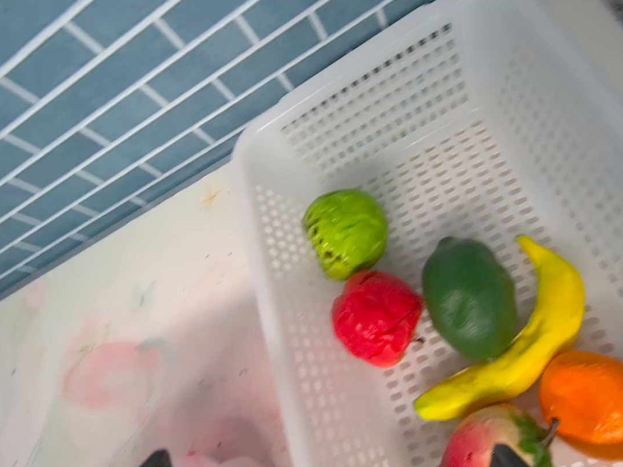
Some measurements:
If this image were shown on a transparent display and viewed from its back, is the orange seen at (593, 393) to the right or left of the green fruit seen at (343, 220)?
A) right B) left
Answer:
B) left
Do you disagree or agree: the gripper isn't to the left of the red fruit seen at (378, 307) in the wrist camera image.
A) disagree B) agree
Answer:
A) disagree
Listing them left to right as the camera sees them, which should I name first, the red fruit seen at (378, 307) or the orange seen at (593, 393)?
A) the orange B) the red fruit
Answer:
B) the red fruit
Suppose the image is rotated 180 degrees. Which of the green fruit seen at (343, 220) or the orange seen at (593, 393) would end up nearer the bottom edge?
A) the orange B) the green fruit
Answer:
B) the green fruit
